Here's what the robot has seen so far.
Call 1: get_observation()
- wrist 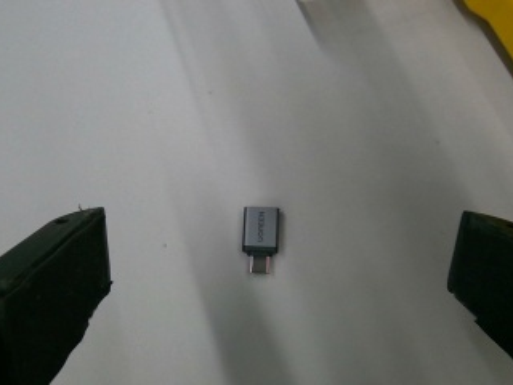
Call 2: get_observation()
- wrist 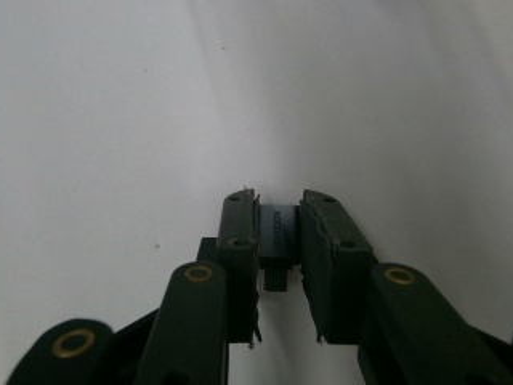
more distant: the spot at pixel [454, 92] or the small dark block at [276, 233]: the spot at pixel [454, 92]
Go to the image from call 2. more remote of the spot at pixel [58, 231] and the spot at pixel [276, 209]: the spot at pixel [58, 231]
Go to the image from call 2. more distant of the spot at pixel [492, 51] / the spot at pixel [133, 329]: the spot at pixel [492, 51]
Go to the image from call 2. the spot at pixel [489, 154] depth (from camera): 11.8 centimetres
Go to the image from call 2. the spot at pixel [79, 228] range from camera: 11.6 centimetres
